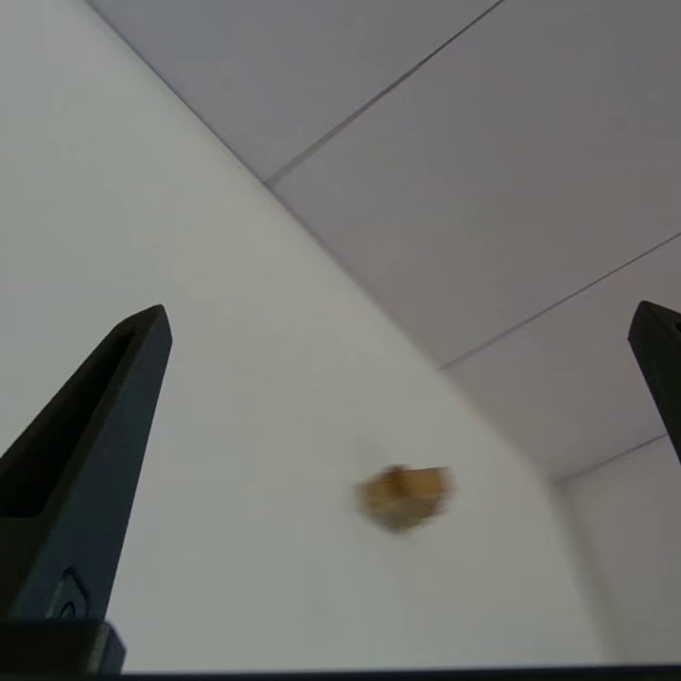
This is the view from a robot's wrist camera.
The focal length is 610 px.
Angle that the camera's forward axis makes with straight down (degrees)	67 deg
